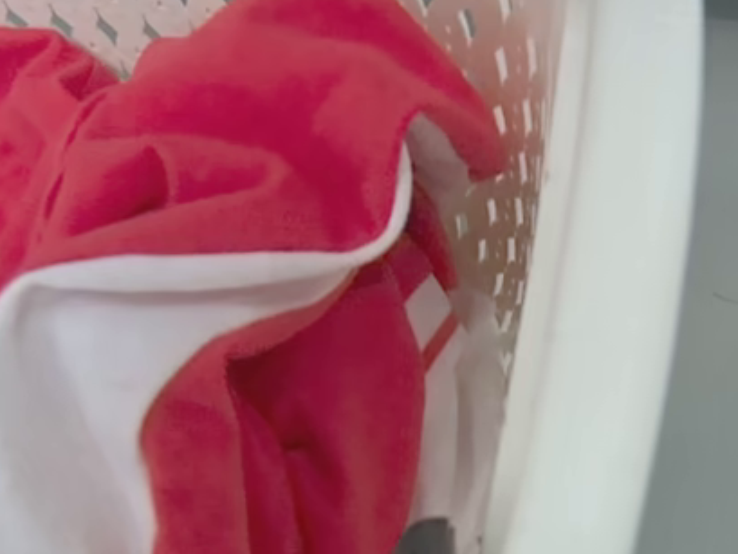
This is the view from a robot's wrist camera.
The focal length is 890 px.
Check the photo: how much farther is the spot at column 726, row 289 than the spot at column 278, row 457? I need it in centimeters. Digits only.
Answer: 11.3
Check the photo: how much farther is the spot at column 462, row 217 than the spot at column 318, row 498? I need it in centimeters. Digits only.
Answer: 3.5
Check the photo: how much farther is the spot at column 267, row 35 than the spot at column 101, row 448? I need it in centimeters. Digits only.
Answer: 2.1
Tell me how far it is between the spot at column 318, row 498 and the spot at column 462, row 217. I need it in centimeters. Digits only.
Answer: 6.7
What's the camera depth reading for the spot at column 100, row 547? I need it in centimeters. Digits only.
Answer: 13.5
